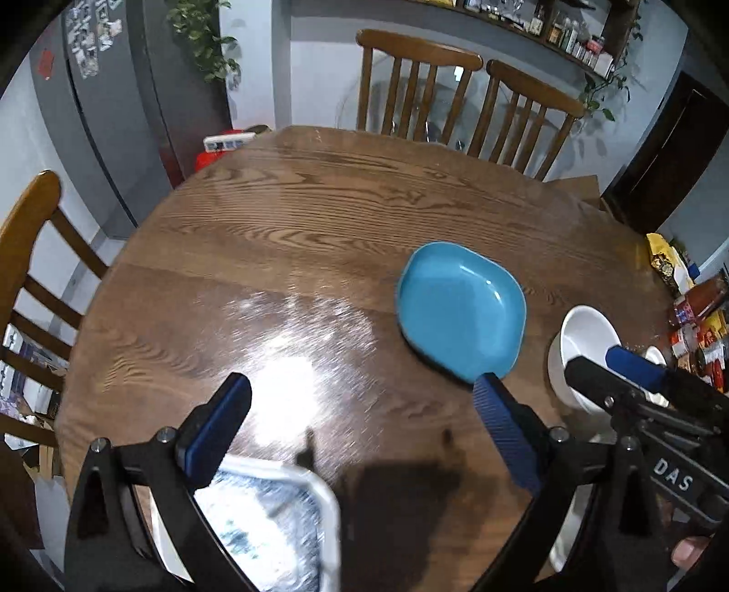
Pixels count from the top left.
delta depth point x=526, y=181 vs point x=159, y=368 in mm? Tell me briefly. Taking point x=159, y=368 as the reference, point x=526, y=181 is farther away by 207 mm.
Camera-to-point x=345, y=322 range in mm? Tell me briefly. From the lens, point x=345, y=322 is about 242 mm away.
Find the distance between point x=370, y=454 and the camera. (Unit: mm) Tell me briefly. The z-distance from the camera to point x=370, y=454 is 190 mm.
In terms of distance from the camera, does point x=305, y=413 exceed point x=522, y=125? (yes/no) no
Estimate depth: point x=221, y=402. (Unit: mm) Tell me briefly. The camera is separated from point x=221, y=402 by 87 mm.
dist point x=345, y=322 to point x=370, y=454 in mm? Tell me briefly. As the crow flies, point x=345, y=322 to point x=370, y=454 is 113 mm.
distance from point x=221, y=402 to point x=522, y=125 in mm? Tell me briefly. The estimated distance from point x=522, y=125 to point x=221, y=402 is 1214 mm.
